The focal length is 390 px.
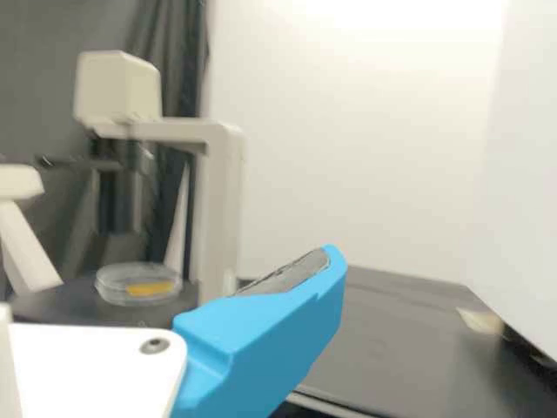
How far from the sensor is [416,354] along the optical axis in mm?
436

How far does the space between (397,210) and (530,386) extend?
0.612 meters

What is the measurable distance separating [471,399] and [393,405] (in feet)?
0.252

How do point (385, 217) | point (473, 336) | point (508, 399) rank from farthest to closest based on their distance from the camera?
point (385, 217), point (473, 336), point (508, 399)

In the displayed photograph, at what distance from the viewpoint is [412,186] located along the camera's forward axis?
95.4 centimetres

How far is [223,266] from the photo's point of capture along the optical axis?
1.260ft

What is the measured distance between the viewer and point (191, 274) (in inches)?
50.48

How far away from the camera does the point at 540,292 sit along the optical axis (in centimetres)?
38.8

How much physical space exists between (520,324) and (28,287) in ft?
1.815

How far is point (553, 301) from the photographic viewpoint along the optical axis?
36.1cm

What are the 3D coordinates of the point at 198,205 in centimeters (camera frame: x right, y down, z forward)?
(-25.4, -0.8, 125.5)

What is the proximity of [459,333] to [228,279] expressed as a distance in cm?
31.9

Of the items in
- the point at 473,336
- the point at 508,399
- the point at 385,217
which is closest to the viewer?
the point at 508,399

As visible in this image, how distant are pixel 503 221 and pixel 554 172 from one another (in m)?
0.133

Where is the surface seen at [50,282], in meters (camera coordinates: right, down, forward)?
(-0.274, 0.089, 0.475)

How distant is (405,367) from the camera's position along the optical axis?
1.328 feet

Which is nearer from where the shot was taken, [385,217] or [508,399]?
[508,399]

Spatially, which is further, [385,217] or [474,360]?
[385,217]

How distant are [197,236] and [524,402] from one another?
3.409 ft

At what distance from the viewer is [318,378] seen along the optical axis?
37.1 centimetres

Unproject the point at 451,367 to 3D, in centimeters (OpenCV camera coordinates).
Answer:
(18.0, 16.6, 41.0)

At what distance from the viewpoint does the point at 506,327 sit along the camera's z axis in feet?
1.677

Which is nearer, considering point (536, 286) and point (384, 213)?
point (536, 286)
